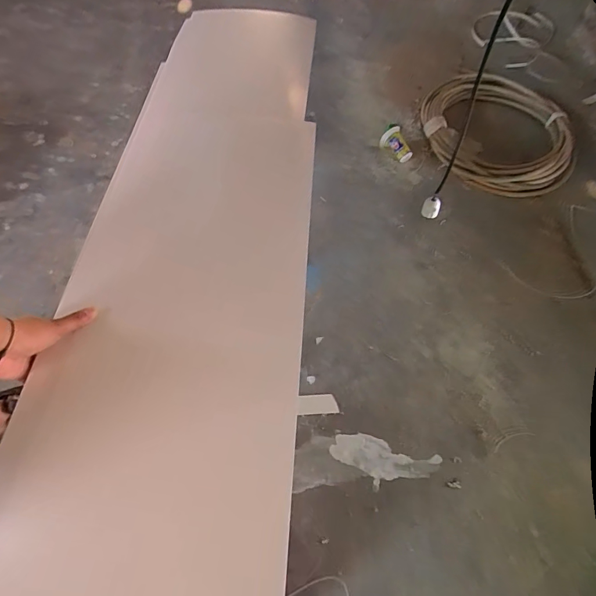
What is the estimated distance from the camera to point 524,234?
102.3cm

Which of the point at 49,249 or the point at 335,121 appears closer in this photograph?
the point at 49,249

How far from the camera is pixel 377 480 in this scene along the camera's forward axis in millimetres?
796

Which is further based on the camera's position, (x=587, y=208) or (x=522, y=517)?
(x=587, y=208)

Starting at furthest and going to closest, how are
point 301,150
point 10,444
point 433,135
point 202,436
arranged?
point 433,135, point 301,150, point 202,436, point 10,444

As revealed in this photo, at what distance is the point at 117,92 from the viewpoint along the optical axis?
4.297 ft

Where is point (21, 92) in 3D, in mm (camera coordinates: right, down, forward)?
(-868, -645, 1288)

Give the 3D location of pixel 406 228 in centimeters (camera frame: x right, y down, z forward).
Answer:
(27.7, -17.7, 104.7)

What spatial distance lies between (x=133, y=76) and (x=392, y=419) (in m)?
1.309

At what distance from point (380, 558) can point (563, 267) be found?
0.768 m

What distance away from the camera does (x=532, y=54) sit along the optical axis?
1225 mm

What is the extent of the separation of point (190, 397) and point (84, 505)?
0.595 feet

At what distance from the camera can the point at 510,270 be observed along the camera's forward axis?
98.7cm

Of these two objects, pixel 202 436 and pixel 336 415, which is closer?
pixel 202 436

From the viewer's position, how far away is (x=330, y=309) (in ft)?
3.179

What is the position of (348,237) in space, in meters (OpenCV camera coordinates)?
(0.132, -0.156, 1.061)

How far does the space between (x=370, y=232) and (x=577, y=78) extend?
847 millimetres

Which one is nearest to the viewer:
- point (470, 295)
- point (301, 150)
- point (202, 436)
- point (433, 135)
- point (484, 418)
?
point (202, 436)

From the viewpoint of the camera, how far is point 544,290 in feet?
3.138

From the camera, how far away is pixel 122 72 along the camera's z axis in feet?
4.394

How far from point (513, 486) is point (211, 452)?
0.582 metres

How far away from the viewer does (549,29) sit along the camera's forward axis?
124.8 cm

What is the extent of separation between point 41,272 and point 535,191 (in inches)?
49.76
